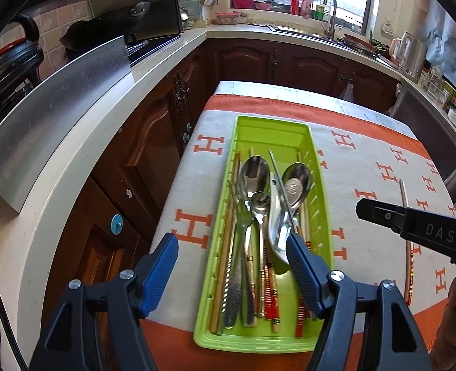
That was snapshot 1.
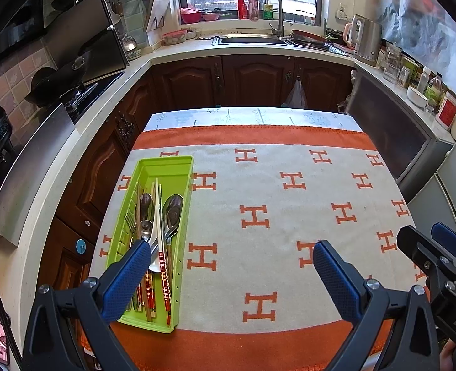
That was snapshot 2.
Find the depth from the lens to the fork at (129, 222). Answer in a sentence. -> The camera is separated from the fork at (129, 222) by 30.2 cm.
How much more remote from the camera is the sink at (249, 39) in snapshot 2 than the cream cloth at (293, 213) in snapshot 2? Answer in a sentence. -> The extra depth of the sink at (249, 39) in snapshot 2 over the cream cloth at (293, 213) in snapshot 2 is 58.2 cm.
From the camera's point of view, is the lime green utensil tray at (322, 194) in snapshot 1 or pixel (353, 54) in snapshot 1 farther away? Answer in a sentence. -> Of pixel (353, 54) in snapshot 1 and the lime green utensil tray at (322, 194) in snapshot 1, the more remote from the camera is pixel (353, 54) in snapshot 1.
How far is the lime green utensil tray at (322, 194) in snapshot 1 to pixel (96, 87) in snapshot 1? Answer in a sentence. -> The real-world distance between the lime green utensil tray at (322, 194) in snapshot 1 and pixel (96, 87) in snapshot 1 is approximately 37.2 cm.
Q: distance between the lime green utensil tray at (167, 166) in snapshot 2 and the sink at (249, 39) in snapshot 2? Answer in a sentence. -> Measured in 3D, the distance from the lime green utensil tray at (167, 166) in snapshot 2 to the sink at (249, 39) in snapshot 2 is 101.7 cm.
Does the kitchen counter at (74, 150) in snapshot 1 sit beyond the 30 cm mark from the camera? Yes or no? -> No.
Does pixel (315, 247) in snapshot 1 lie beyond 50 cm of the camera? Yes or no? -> No.
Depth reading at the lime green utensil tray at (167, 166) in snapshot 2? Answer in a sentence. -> The camera sees the lime green utensil tray at (167, 166) in snapshot 2 at a depth of 37.4 cm.
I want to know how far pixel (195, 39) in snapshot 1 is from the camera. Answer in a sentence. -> Pixel (195, 39) in snapshot 1 appears at a camera distance of 53.1 cm.
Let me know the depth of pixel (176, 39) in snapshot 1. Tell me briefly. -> The depth of pixel (176, 39) in snapshot 1 is 52.9 cm.
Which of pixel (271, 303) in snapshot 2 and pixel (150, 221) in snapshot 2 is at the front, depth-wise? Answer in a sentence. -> The nearer to the camera, of pixel (271, 303) in snapshot 2 and pixel (150, 221) in snapshot 2, is pixel (271, 303) in snapshot 2.
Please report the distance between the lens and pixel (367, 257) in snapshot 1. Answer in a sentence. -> The distance between the lens and pixel (367, 257) in snapshot 1 is 19.3 cm.
